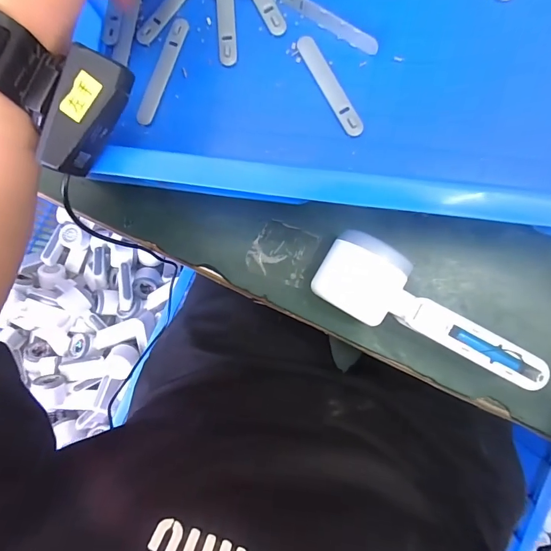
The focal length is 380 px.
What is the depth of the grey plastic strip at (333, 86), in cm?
31.2
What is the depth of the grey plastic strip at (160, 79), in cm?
32.6
